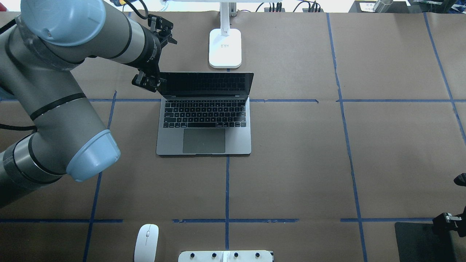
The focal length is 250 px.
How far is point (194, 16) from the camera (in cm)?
102.8
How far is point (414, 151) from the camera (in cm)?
83.5
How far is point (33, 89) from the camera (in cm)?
32.4
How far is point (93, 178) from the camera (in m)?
0.796
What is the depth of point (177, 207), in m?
0.767
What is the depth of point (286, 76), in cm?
93.4
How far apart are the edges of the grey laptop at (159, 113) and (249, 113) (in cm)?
31.0
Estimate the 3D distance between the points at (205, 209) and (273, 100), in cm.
43.1
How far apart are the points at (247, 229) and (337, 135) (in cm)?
42.4
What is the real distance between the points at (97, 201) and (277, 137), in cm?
60.0
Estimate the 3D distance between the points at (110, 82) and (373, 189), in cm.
96.0
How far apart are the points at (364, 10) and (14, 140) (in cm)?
140.0
